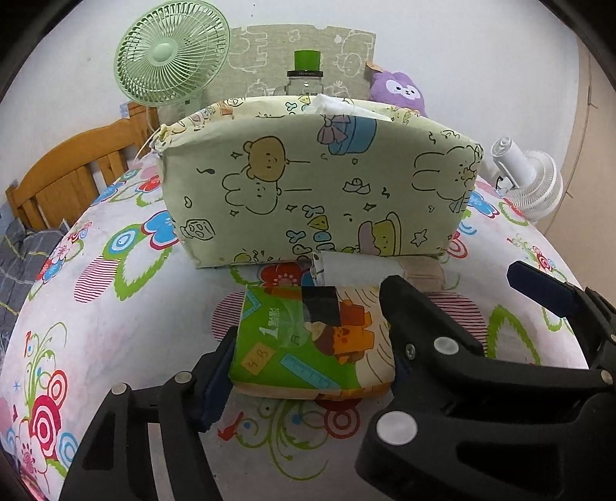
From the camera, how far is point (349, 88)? 18.4in
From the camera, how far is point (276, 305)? 4.4in
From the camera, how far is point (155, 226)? 7.8in
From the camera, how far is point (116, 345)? 4.3in
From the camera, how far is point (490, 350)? 4.5in
